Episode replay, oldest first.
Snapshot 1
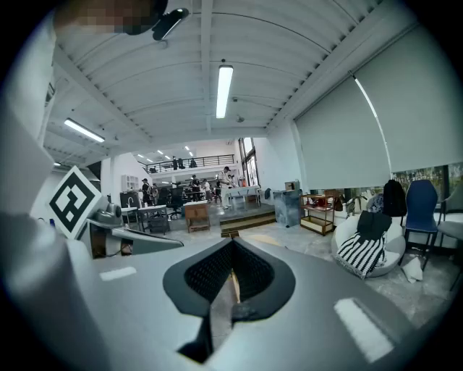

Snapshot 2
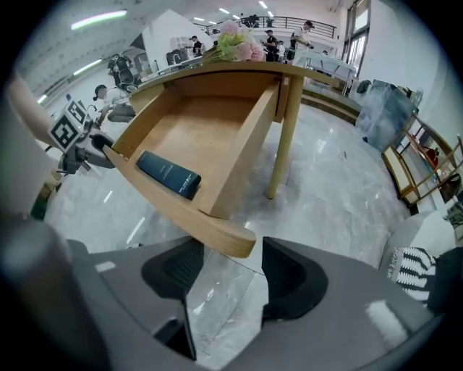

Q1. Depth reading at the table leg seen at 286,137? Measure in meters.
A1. 0.27 metres

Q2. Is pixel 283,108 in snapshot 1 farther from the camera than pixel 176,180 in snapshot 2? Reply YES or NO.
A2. YES

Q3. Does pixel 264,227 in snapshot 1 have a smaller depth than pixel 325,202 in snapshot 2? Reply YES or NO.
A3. NO

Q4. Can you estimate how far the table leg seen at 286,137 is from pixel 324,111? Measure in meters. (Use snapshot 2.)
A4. 1.79 metres

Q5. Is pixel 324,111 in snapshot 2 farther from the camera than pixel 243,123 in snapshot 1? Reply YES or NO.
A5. NO

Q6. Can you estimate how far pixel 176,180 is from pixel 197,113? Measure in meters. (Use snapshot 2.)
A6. 0.20 metres

